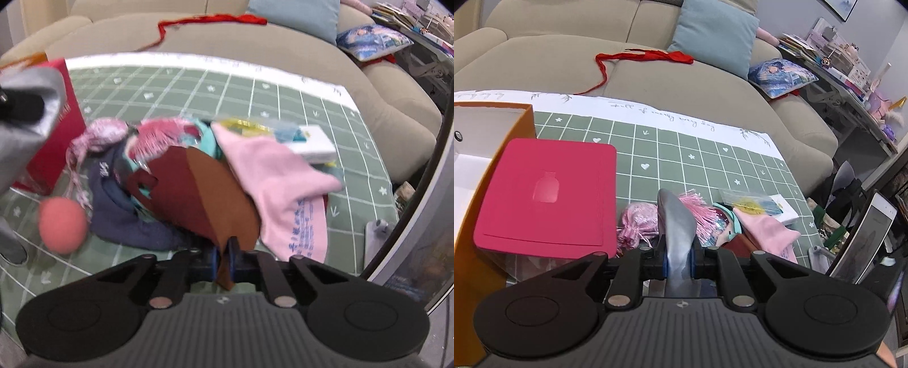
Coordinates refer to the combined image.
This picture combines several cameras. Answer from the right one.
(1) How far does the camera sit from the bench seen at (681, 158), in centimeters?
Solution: Approximately 39.9 cm
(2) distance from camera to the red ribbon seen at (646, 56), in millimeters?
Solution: Approximately 632 mm
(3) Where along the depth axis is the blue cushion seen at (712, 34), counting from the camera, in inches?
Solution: Approximately 31.4 in
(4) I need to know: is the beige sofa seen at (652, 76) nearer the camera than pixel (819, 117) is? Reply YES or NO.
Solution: YES
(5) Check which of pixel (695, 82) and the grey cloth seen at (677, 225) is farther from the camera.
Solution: Pixel (695, 82)
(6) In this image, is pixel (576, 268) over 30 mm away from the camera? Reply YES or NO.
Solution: YES
